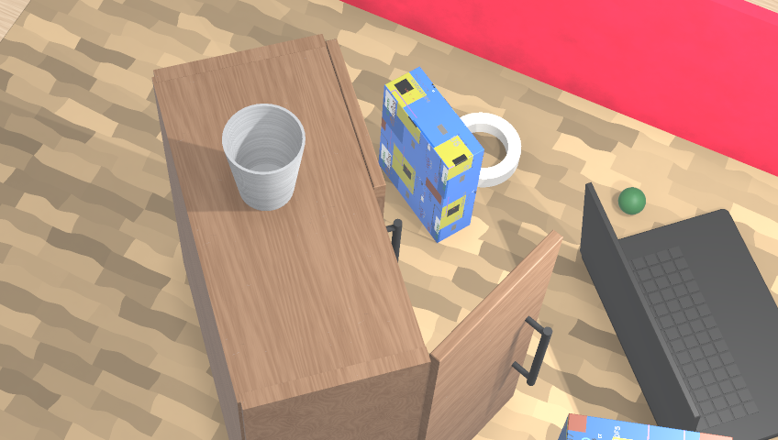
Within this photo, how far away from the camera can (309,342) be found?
153.0cm

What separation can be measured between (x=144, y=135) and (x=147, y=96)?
2.64 inches

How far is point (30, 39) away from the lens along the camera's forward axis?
7.386ft

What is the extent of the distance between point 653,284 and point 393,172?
1.314 feet

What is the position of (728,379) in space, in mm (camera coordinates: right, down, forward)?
(461, 217, 2022)

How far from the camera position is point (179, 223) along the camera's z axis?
6.209ft

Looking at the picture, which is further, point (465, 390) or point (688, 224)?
point (688, 224)

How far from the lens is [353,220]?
160.1cm

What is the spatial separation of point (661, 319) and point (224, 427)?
61.8 centimetres

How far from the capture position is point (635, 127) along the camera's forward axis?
7.295 feet

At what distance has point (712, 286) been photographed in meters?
2.089

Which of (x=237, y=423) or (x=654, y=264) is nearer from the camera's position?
(x=237, y=423)

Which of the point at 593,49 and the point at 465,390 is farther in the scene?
the point at 593,49

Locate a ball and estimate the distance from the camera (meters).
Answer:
(631, 201), 2.121 meters

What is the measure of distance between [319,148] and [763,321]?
765 mm

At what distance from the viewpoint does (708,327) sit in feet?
6.750

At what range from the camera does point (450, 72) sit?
2.256m

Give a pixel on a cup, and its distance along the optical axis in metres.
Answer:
[263,150], 1.606 metres

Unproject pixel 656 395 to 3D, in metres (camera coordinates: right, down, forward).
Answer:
(0.348, 0.229, 1.940)
